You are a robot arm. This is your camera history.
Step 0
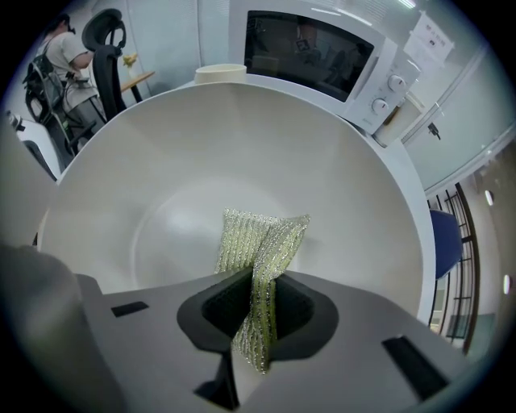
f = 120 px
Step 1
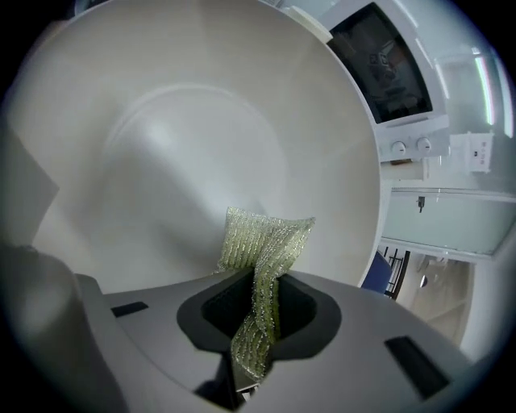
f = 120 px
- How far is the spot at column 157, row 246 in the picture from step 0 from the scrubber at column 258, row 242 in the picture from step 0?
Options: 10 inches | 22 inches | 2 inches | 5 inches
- 5 inches
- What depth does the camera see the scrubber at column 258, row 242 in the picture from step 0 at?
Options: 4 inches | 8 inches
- 4 inches
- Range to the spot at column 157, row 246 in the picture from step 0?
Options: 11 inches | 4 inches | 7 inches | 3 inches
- 4 inches
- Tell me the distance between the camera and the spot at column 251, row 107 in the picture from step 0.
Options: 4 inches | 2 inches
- 4 inches
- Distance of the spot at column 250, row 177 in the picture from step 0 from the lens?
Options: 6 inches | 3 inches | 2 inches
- 6 inches
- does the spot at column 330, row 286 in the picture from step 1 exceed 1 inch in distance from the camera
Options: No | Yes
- Yes
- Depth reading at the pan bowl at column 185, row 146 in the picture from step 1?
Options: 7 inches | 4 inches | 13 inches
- 4 inches
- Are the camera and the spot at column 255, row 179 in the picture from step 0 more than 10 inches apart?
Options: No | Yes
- No
